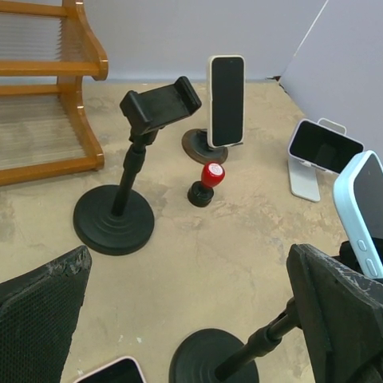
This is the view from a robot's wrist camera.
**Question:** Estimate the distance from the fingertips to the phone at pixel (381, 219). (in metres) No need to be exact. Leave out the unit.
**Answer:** 0.13

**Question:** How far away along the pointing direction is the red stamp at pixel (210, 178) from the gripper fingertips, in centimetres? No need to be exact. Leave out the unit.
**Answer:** 29

